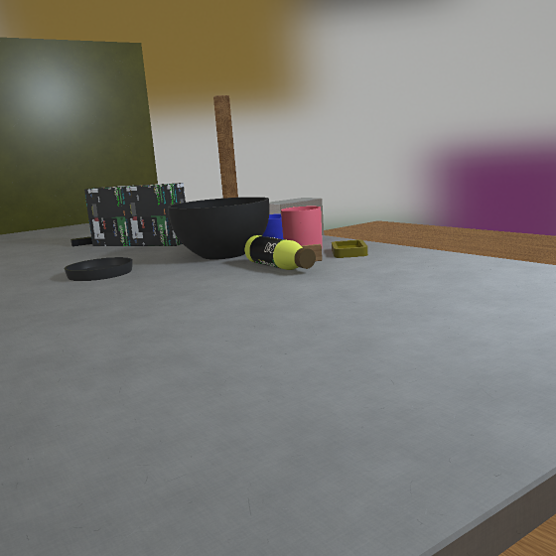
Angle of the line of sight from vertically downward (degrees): 77°
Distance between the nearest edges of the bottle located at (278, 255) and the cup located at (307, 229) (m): 0.071 m
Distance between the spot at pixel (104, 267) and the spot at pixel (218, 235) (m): 0.213 m
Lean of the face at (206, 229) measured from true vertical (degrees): 15°
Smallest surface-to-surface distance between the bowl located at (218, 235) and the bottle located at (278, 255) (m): 0.029 m
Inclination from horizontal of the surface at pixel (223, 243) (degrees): 54°
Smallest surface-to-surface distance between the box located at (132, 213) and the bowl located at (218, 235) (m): 0.097 m
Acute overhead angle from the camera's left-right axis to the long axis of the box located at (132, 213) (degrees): 22°
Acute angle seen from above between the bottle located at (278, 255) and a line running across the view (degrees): 56°
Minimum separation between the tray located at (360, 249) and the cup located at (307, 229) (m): 0.027 m
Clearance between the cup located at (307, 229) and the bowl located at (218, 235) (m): 0.021 m
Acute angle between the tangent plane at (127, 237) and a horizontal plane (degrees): 90°
